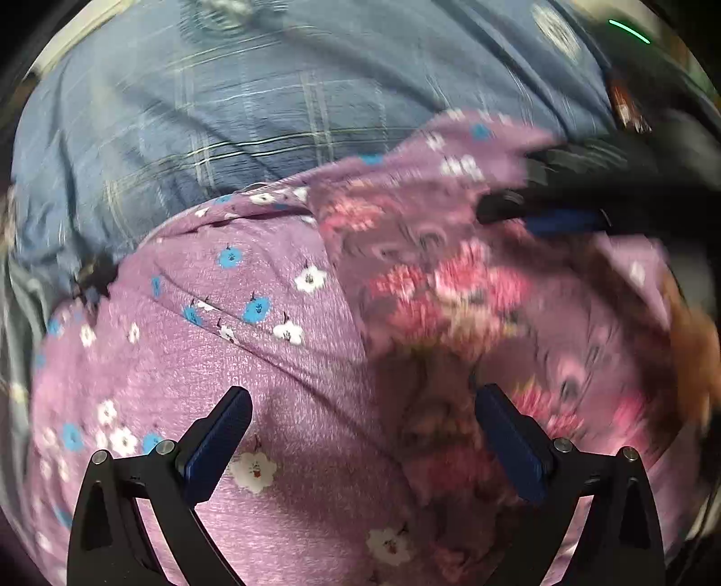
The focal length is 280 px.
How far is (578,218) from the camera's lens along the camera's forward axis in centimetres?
11.1

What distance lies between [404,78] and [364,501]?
398mm

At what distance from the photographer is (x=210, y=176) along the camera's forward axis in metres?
0.264

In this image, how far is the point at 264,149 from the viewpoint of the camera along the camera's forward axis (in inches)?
10.51

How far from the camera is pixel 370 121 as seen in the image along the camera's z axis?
27.3 cm

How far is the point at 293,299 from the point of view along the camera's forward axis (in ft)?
0.638

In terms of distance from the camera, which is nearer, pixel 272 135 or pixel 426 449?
pixel 426 449

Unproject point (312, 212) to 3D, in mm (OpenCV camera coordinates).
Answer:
(-48, -90, 246)

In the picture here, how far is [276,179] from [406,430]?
298 millimetres

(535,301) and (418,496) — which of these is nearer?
(418,496)

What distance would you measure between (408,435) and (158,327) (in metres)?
0.203

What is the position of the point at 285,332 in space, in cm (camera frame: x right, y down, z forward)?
(-5.2, 1.6, 17.6)

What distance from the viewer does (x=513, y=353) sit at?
119mm

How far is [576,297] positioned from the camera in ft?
0.448

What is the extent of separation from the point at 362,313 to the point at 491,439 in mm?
89

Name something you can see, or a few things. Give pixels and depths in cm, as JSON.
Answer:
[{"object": "blue checked sheet", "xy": [253, 113], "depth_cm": 23.9}]

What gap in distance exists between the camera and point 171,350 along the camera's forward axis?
166 millimetres

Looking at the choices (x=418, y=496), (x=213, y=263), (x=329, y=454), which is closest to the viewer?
(x=418, y=496)
